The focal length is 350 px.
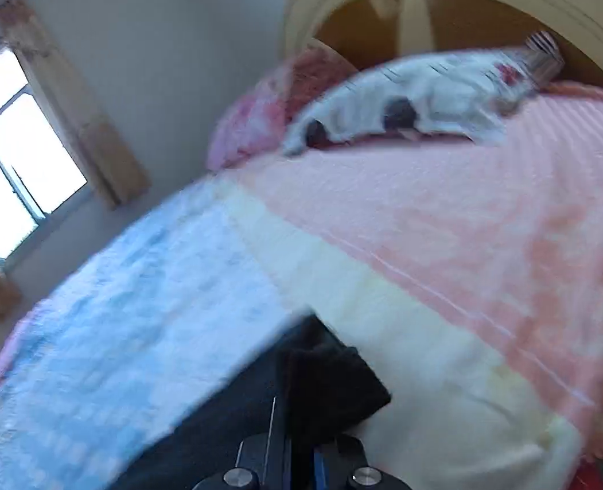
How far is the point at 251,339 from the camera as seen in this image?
0.951 ft

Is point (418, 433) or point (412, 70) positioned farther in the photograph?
point (412, 70)

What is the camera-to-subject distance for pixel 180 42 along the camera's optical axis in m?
2.136

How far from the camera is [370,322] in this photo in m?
0.217

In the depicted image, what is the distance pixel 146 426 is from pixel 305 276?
8.21 inches

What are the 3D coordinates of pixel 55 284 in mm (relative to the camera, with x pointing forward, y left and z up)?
(2182, 1850, -208)

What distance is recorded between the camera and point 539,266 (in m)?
0.172

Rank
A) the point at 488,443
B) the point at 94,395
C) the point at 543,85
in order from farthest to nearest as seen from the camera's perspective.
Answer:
the point at 543,85 > the point at 94,395 > the point at 488,443

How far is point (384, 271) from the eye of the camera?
0.861ft

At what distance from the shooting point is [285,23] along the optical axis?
1384 millimetres

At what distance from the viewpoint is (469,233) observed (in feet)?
0.809

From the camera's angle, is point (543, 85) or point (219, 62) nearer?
point (543, 85)

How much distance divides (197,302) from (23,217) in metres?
2.549

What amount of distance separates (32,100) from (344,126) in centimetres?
252.3

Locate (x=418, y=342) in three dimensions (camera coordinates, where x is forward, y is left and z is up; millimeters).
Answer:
(177, -64, -51)

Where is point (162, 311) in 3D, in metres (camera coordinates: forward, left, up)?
(0.513, 0.218, -0.098)

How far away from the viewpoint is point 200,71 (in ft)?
7.333

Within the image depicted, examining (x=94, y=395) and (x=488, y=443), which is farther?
(x=94, y=395)

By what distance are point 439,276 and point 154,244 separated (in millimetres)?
845

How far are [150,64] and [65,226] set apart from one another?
4.266 ft

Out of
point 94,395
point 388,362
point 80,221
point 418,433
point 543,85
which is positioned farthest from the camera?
point 80,221

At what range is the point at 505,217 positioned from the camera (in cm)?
23.9

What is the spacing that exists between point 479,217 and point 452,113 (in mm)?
295
